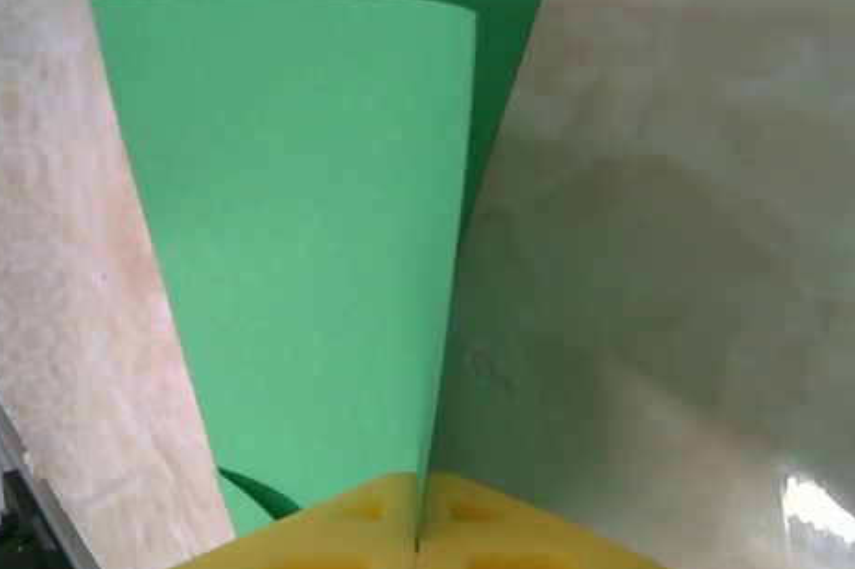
> is it lined up with the green sheet near (308,122) within 0.03 m or not
(Y/N)
N
> Going 0.018 m along the direction the fingers point: short of the green sheet near (308,122) still? (Y/N)
Y
